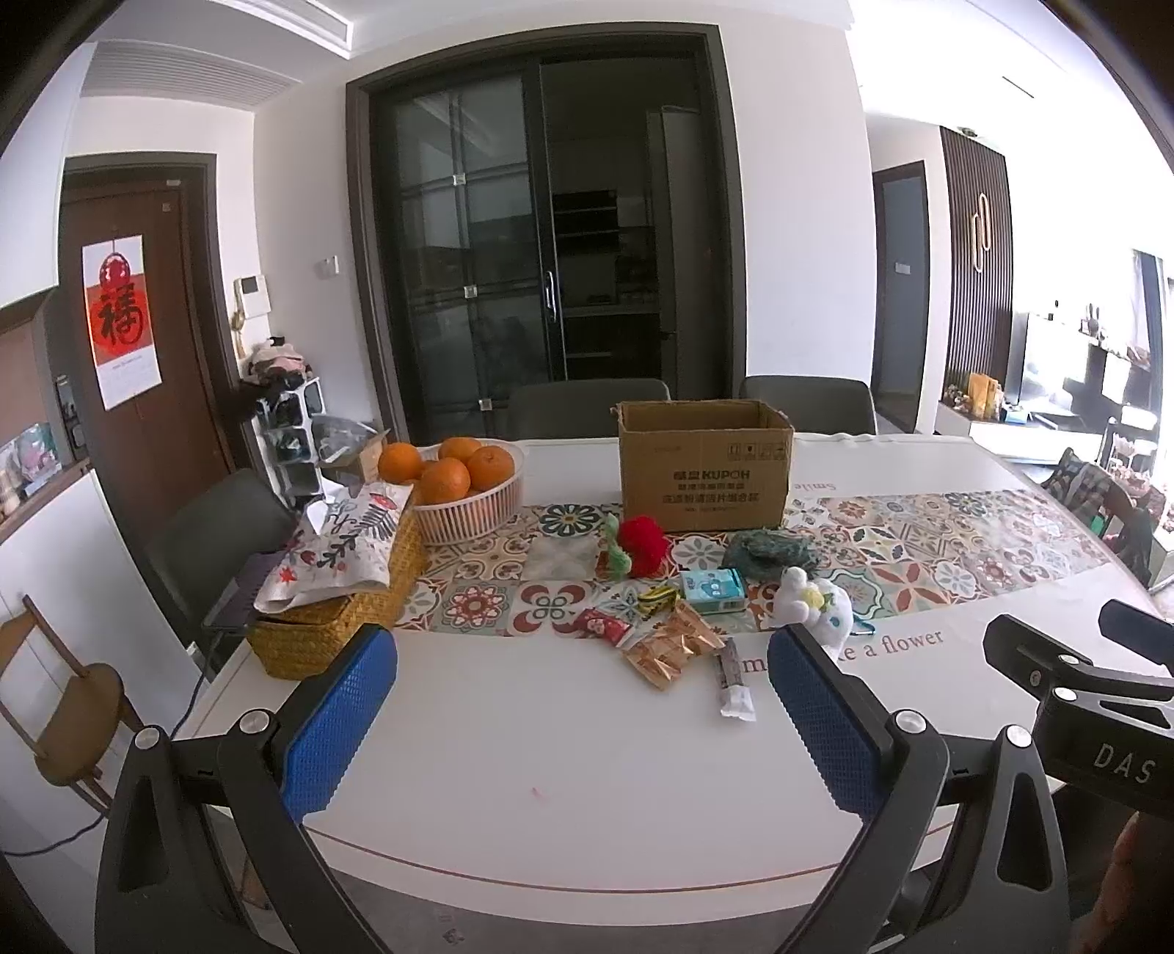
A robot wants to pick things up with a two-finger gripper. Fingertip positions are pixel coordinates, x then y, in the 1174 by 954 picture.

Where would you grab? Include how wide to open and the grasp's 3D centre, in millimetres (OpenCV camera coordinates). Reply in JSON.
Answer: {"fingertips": [[584, 648], [619, 613]], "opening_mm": 64, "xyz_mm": [23, 142, 474]}

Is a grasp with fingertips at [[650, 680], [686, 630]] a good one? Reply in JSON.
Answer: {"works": false, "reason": "too_narrow"}

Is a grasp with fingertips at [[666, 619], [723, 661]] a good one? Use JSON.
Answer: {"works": true}

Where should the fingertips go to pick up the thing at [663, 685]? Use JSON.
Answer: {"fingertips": [[664, 619], [725, 662]]}

